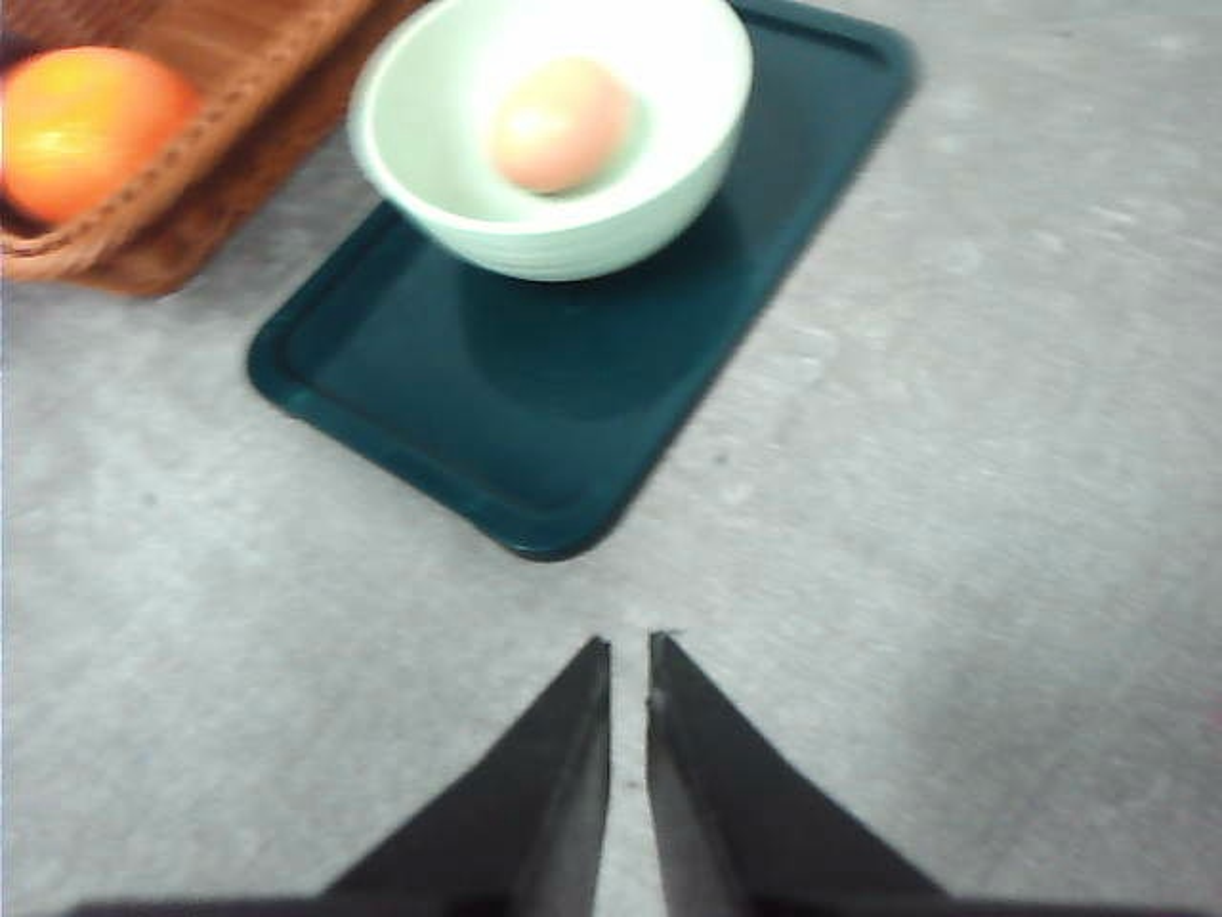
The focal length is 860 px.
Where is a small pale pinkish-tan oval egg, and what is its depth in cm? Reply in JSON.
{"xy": [562, 123], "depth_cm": 32.0}
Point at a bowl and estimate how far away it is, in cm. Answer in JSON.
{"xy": [434, 85], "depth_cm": 31.8}
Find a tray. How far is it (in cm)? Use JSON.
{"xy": [520, 400], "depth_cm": 30.5}
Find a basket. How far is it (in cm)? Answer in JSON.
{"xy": [273, 65], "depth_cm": 31.2}
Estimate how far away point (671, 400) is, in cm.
29.5
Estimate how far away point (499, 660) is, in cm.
26.6
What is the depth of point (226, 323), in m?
0.347
